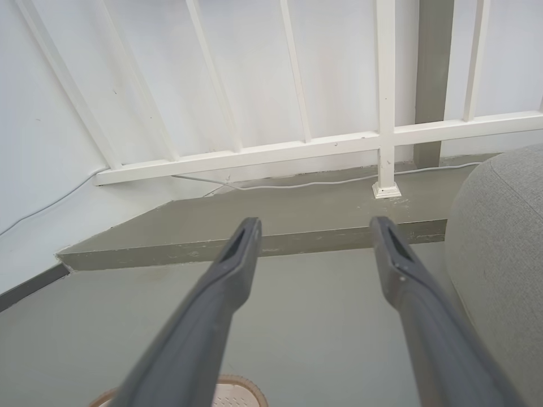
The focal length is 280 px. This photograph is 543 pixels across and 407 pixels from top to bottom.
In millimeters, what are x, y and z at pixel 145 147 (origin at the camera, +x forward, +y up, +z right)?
(946, 181, -406)

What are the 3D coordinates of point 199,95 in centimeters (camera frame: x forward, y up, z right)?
(94.1, 35.4, -23.5)

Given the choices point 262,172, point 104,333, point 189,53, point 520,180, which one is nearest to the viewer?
point 520,180

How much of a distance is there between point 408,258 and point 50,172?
100.2 cm

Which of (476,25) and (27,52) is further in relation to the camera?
(27,52)

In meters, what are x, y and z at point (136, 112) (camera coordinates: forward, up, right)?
(0.894, 0.280, -0.410)

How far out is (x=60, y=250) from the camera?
918 millimetres

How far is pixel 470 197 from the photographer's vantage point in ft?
1.235

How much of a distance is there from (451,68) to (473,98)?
20.1 centimetres

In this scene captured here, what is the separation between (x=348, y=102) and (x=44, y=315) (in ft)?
3.552

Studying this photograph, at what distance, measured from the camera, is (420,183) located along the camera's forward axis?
0.773 meters

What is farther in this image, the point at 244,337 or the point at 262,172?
the point at 262,172

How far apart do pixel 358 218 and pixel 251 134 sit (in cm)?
50.5

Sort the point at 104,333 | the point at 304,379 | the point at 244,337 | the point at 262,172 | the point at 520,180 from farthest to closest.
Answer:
the point at 262,172
the point at 104,333
the point at 244,337
the point at 304,379
the point at 520,180

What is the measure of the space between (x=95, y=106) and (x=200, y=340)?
0.953 m

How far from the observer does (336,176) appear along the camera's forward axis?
924 mm

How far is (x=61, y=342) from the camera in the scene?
71.0cm

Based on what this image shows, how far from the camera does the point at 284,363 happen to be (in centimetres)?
52.0

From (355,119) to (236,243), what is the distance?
3.002 feet

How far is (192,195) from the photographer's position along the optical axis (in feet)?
3.478

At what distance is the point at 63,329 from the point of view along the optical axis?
747mm

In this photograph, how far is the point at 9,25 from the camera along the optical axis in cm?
67.8

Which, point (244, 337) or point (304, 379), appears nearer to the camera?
point (304, 379)
